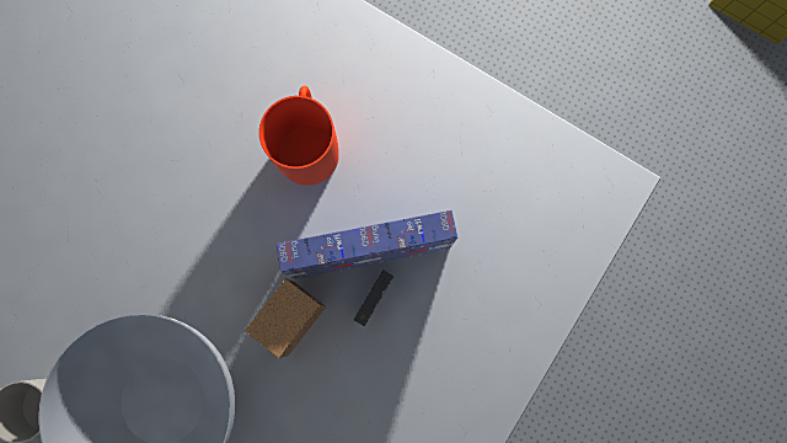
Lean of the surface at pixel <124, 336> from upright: 35°
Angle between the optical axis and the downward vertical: 9°
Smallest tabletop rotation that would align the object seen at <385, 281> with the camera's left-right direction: 59°
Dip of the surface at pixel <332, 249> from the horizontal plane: 0°
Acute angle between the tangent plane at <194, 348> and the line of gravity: 44°
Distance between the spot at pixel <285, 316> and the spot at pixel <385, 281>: 144 millimetres
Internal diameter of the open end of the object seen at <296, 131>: 92 millimetres
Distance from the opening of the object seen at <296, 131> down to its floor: 121 millimetres
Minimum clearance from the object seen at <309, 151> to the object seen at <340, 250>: 90 millimetres
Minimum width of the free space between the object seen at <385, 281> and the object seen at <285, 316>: 45 millimetres
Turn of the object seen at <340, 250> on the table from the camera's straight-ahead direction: 79°
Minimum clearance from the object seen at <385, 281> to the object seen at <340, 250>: 14 millimetres
